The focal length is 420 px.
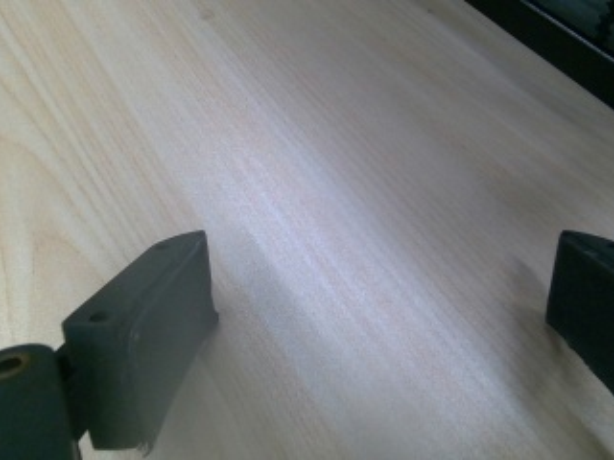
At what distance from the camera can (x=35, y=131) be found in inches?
5.49

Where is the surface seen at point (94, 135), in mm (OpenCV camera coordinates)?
(-66, -30, 137)

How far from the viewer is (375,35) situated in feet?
0.489

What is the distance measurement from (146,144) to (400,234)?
0.082 metres

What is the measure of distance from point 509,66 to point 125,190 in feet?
0.426

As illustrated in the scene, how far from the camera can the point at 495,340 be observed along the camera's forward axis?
9.5 cm

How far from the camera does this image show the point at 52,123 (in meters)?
0.141

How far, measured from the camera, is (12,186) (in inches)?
5.09

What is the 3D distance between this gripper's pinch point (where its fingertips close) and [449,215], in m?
0.023

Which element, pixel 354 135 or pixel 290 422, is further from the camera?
pixel 354 135

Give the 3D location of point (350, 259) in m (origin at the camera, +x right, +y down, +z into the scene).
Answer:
(0.011, 0.008, 0.108)

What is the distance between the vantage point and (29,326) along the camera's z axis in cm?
10.8

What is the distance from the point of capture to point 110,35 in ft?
0.526

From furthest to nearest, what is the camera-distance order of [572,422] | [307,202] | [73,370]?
[307,202], [572,422], [73,370]

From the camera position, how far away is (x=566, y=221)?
10.8cm

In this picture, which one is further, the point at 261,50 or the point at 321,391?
the point at 261,50

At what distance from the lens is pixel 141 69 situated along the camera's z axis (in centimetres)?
15.0

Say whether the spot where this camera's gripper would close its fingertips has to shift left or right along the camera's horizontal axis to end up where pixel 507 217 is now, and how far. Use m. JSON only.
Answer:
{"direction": "right", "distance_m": 0.036}

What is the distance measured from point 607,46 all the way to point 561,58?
1.4 centimetres

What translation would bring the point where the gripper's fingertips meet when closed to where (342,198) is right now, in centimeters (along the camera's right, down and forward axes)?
(-0.8, -1.5, 0.6)

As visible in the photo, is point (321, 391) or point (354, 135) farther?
point (354, 135)

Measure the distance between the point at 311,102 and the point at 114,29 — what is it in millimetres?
85

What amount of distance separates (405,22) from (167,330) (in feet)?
0.447

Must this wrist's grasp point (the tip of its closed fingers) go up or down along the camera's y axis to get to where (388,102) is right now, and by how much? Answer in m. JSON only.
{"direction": "up", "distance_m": 0.048}

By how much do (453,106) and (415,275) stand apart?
6.1 cm

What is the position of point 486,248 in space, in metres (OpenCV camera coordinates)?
(0.047, 0.005, 0.106)

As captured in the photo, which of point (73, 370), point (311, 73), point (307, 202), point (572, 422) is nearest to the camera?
point (73, 370)
